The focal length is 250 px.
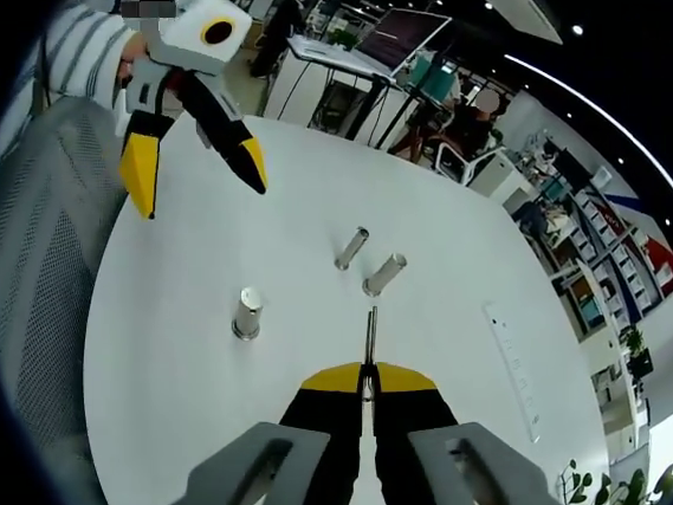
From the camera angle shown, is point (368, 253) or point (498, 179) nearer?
point (368, 253)

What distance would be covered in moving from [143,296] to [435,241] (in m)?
0.464

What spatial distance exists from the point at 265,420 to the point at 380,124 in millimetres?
2131

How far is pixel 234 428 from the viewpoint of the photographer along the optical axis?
156mm

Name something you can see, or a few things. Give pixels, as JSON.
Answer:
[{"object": "cotter pin", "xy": [371, 340]}]

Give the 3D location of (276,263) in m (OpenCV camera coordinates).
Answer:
(-0.068, 0.012, 0.278)

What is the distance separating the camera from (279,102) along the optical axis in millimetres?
1762

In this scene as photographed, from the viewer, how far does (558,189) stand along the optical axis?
8.631 feet

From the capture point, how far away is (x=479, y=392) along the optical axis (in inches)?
10.70

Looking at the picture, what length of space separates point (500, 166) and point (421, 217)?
3257mm

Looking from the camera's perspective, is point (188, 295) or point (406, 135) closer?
point (188, 295)

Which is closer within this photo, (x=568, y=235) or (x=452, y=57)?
(x=452, y=57)

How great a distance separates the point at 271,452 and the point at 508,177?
3653 millimetres

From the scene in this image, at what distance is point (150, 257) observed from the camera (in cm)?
21.1

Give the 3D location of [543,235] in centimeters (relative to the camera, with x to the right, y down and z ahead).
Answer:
(349.7, -28.9, 317.6)

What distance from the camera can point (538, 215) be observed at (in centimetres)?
294.8

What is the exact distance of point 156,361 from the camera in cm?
15.9

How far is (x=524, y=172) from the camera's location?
10.987 ft
